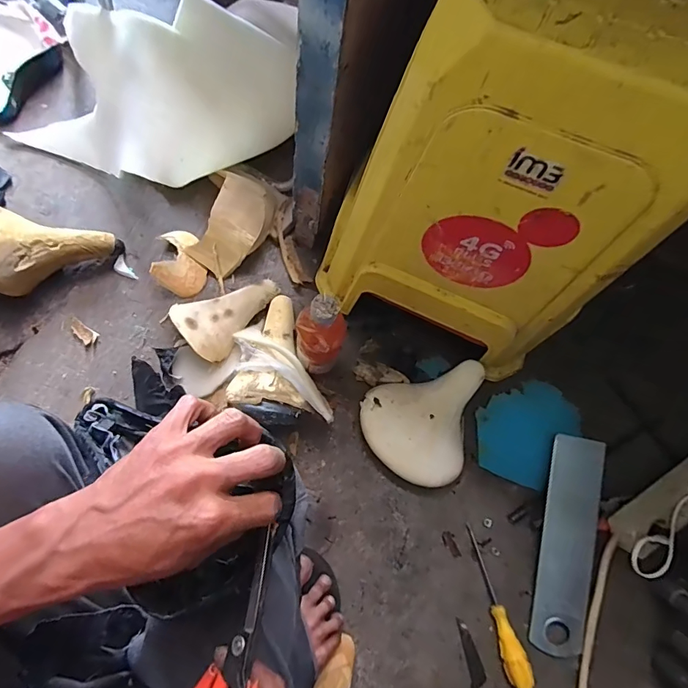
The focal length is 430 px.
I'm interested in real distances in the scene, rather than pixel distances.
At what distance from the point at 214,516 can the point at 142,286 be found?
59.5 cm

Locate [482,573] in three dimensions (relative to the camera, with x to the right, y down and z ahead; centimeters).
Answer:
(20.1, 34.4, 66.7)

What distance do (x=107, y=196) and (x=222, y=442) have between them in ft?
2.25

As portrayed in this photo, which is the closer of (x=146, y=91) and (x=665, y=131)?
(x=665, y=131)

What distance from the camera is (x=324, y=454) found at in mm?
687

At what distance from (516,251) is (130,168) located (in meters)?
0.62

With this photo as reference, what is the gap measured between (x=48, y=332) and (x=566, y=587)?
906mm

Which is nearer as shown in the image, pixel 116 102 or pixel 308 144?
pixel 308 144

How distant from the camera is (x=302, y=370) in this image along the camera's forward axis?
25.16 inches

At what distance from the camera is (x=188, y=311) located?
687 mm

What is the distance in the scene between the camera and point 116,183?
750 mm

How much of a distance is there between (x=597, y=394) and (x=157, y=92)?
0.88 metres

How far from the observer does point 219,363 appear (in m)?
0.69

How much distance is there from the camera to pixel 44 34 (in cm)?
80.9

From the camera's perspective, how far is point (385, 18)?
1.533 ft

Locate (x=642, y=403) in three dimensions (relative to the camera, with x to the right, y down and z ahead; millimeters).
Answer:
(486, 100, 776)

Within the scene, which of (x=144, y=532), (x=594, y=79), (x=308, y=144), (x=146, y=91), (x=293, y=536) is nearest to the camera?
(x=144, y=532)

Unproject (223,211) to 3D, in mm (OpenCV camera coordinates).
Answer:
(-203, -218, 695)

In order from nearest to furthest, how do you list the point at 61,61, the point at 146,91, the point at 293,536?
the point at 293,536, the point at 146,91, the point at 61,61

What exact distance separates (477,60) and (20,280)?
69.9 cm

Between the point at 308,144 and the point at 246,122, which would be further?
the point at 246,122

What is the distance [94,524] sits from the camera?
234 mm

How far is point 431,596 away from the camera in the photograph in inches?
25.60
